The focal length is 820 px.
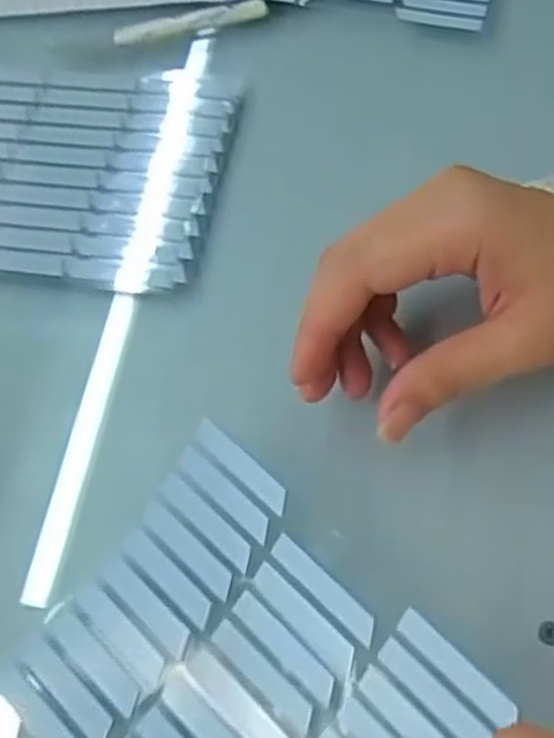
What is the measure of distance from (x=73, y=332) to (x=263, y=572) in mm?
146

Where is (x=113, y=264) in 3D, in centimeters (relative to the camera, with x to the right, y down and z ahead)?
(-6.7, -4.4, 35.2)

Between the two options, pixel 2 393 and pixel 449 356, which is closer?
pixel 449 356

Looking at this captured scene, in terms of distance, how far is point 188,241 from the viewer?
35.3 cm

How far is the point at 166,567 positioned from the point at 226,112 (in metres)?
0.209

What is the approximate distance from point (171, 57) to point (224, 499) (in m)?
0.232

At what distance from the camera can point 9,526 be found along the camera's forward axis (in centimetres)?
36.3

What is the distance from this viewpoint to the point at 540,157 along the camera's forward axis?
437 millimetres

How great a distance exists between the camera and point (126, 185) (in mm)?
369

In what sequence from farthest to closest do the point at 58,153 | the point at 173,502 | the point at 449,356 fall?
the point at 58,153 > the point at 173,502 > the point at 449,356

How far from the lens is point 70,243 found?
36.2cm

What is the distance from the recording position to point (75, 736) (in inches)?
10.90

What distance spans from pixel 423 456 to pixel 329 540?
0.050 metres

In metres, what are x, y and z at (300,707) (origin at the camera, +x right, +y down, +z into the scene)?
(0.008, 0.103, 0.259)

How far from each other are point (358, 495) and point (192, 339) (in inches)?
3.63

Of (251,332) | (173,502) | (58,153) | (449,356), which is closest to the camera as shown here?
(449,356)

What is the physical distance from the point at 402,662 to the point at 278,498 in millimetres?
63

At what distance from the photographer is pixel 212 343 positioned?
341mm

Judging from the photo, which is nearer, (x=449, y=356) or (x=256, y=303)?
(x=449, y=356)

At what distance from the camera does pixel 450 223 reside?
0.252m

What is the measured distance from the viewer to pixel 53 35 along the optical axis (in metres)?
0.421

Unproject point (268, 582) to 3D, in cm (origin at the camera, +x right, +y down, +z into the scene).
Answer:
(-0.2, 6.8, 26.9)

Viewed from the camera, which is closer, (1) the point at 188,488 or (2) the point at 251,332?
(1) the point at 188,488
